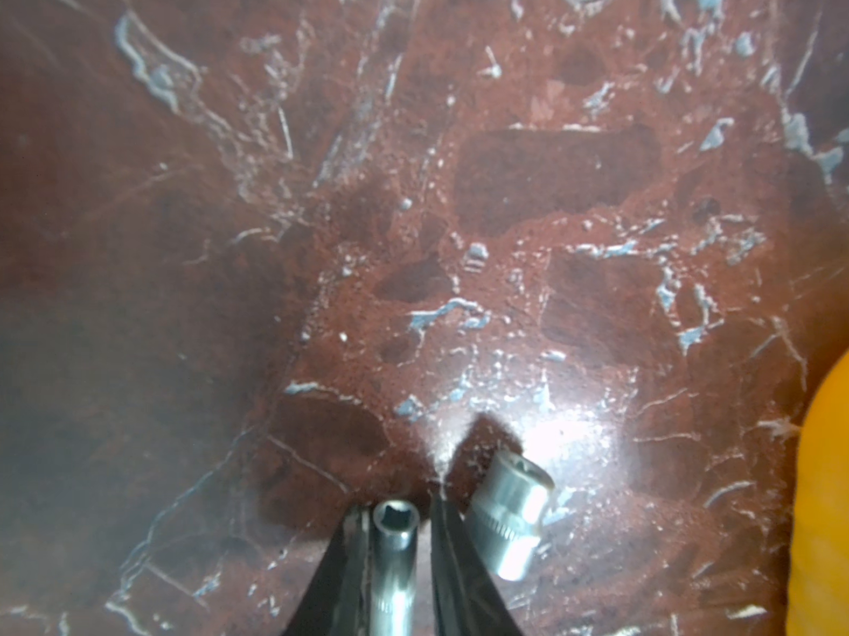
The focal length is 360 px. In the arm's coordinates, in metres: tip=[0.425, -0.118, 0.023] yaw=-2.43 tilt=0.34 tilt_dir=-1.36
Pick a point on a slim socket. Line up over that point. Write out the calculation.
Slim socket: at (392, 550)
Going straight down, the gripper lands at: (399, 517)
Error right in the picture ~ -0.003 m
Error up in the picture ~ -0.003 m
Picture right, in the arm's axes = (cos(yaw), sin(yaw)) = (cos(-2.43), sin(-2.43)) = (-0.757, -0.653)
Picture up, in the arm's axes = (-sin(yaw), cos(yaw)) = (0.653, -0.757)
Move = error right * picture right + error up * picture up = -0.003 * (-0.757, -0.653) + (-0.003) * (0.653, -0.757) = (0.000, 0.004) m
Goal = tip + move = (0.425, -0.118) + (0.000, 0.004) = (0.425, -0.114) m
Length of the move = sqrt(0.000**2 + 0.004**2) = 0.004 m
Already lined up (within 0.02 m)? 0.004 < 0.02, so yes
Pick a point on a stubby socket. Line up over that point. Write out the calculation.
Stubby socket: at (509, 521)
Going straight down, the gripper lands at: (399, 517)
Error right in the picture ~ 0.026 m
Error up in the picture ~ 0.004 m
Picture right, in the arm's axes = (cos(yaw), sin(yaw)) = (cos(-2.43), sin(-2.43)) = (-0.757, -0.653)
Picture up, in the arm's axes = (-sin(yaw), cos(yaw)) = (0.653, -0.757)
Move = error right * picture right + error up * picture up = 0.026 * (-0.757, -0.653) + 0.004 * (0.653, -0.757) = (-0.017, -0.020) m
Goal = tip + move = (0.425, -0.118) + (-0.017, -0.020) = (0.408, -0.138) m
Length of the move = sqrt((-0.017)**2 + (-0.020)**2) = 0.026 m
Already lined up (within 0.02 m)? 0.026 >= 0.02, so no
